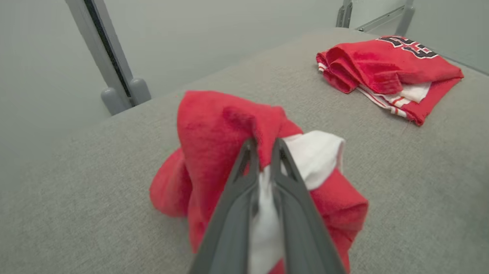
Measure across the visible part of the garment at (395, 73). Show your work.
Real size ≈ 17.1 cm
Edge pixels: (333, 46), (444, 95)
Size in the image = √((444 − 333)² + (95 − 46)²) = 121 px
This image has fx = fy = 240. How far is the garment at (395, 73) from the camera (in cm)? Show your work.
Depth = focal length × real size / size in the image = 240 × 17.1 / 121 = 33.9 cm
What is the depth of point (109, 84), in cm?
58.3
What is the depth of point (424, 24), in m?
0.976
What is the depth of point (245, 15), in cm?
75.0
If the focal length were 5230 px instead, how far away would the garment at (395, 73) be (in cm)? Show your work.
Depth = focal length × real size / size in the image = 5230 × 17.1 / 121 = 739.1 cm
